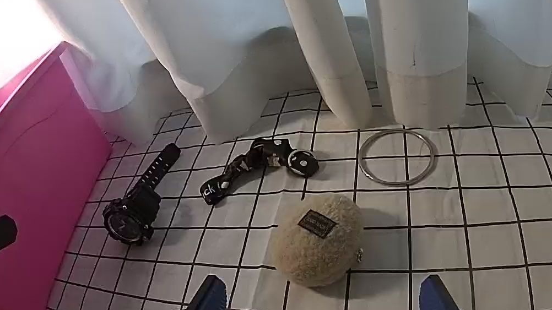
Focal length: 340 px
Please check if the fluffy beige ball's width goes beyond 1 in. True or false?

True.

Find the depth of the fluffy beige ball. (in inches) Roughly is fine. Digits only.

9

